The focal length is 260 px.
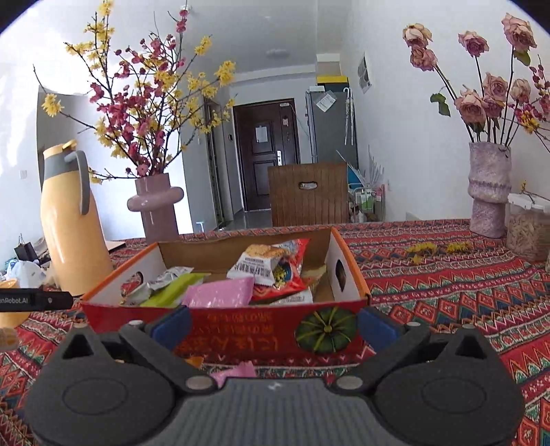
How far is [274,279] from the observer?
0.999 ft

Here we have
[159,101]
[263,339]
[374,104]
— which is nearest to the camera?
[263,339]

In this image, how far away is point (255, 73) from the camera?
3.793 meters

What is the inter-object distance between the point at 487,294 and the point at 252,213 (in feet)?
14.752

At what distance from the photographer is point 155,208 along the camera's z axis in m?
0.550

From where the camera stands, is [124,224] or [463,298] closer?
[463,298]

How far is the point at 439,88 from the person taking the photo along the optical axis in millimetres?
788

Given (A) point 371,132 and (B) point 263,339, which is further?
(A) point 371,132

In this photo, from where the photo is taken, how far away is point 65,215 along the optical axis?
361 millimetres

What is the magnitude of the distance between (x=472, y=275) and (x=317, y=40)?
3.588m

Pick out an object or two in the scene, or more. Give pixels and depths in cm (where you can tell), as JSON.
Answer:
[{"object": "lidded jar", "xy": [527, 226]}, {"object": "red cardboard box", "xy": [240, 329], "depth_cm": 22.4}, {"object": "yellow thermos jug", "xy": [70, 219], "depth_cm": 36.8}, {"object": "pink packet", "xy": [235, 372]}]

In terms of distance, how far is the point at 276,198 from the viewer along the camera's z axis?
124.7 cm

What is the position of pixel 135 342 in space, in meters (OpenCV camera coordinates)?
(-0.045, 0.031, 0.070)

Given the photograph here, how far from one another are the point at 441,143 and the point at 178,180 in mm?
2641

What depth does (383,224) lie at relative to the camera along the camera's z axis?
66.3 centimetres

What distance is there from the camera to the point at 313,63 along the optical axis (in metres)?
3.461

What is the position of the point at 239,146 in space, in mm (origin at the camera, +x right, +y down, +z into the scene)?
(-686, -1928, 4567)

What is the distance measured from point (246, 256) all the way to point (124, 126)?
40.5 cm
